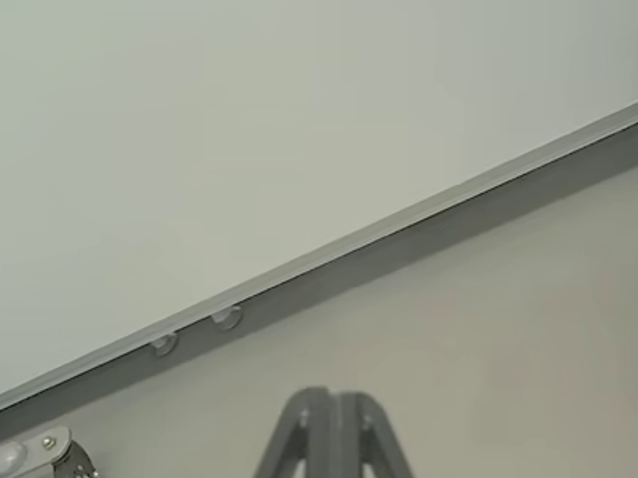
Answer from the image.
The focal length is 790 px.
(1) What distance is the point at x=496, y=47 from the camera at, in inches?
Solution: ~27.1 inches.
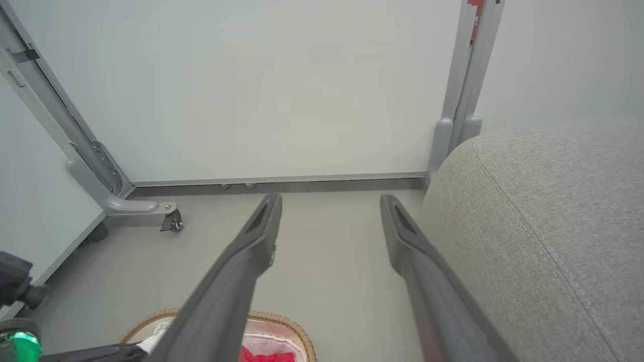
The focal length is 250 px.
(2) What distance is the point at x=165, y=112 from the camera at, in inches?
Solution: ~24.7 inches.
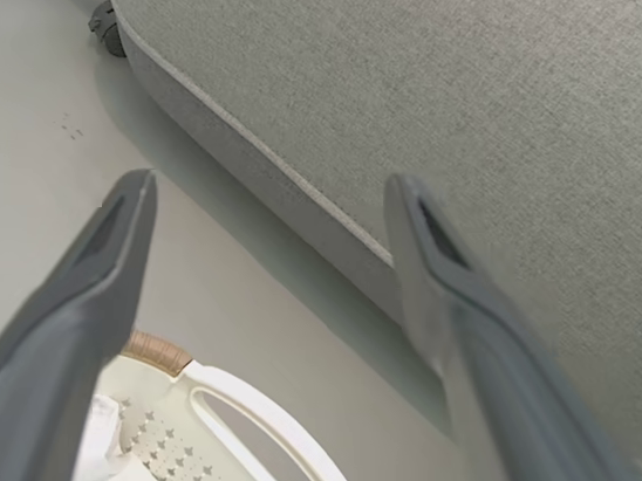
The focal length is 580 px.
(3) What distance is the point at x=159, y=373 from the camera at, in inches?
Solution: ~10.2 inches.
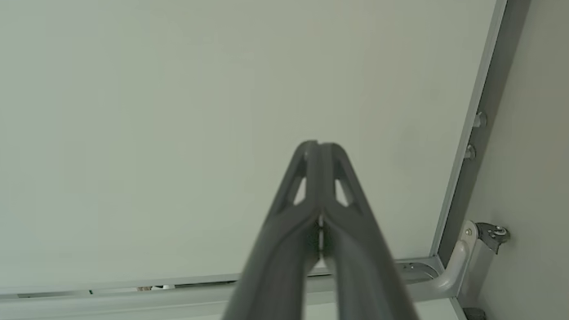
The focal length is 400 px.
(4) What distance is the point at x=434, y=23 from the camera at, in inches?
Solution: ~26.4 inches.
